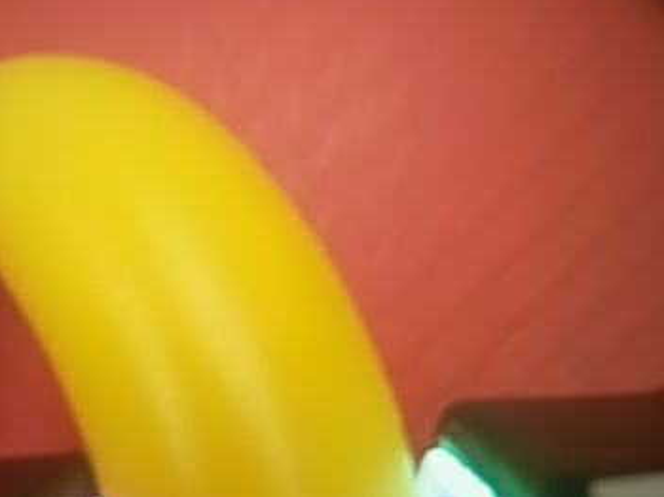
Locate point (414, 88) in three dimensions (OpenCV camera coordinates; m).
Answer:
(0.015, -0.029, 0.115)

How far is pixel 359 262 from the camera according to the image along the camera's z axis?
0.109 meters

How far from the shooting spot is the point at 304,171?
0.109 m

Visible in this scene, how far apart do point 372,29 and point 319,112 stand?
1.9cm

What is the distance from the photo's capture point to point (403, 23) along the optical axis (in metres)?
0.116

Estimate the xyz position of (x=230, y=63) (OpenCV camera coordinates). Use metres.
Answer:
(-0.017, -0.032, 0.108)

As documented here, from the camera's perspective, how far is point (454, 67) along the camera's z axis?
0.383 feet

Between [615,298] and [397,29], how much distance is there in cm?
6.4

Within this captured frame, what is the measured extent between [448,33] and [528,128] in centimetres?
2.3

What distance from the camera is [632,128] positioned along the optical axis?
0.404 ft

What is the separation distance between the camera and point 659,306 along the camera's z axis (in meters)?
0.120

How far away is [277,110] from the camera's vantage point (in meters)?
0.109

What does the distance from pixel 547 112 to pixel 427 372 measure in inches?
2.09

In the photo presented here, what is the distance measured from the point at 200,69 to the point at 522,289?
6.9cm

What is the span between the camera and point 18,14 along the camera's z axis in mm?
101

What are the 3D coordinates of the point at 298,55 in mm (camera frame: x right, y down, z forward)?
(-6, -34, 111)

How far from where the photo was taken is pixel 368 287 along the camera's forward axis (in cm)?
10.9
